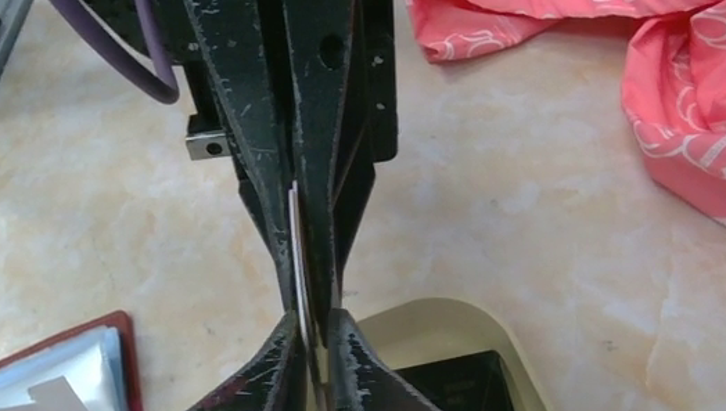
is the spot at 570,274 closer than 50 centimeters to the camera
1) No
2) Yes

2)

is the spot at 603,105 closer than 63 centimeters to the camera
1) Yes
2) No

1)

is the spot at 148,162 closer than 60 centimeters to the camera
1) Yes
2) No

1)

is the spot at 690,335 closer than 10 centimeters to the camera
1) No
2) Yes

1)

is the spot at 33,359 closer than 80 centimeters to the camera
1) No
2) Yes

2)

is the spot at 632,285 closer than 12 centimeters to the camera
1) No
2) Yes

1)

